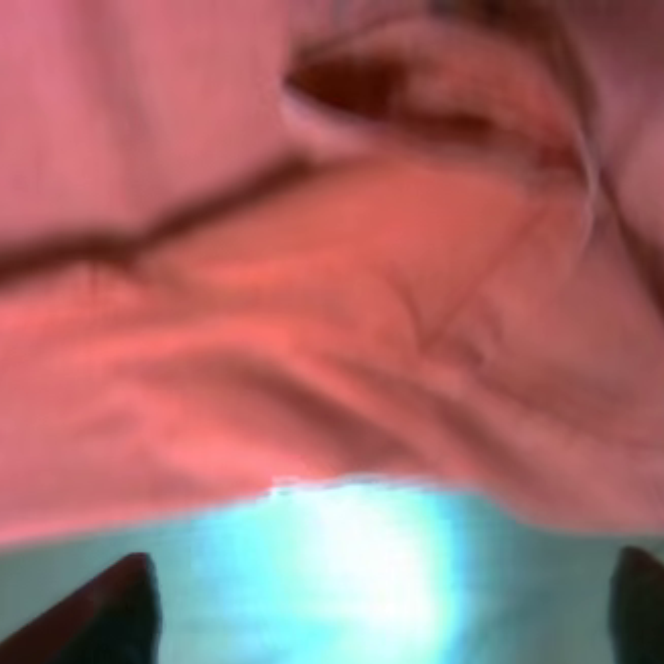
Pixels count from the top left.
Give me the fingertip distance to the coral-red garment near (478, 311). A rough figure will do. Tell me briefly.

150 millimetres in a straight line.

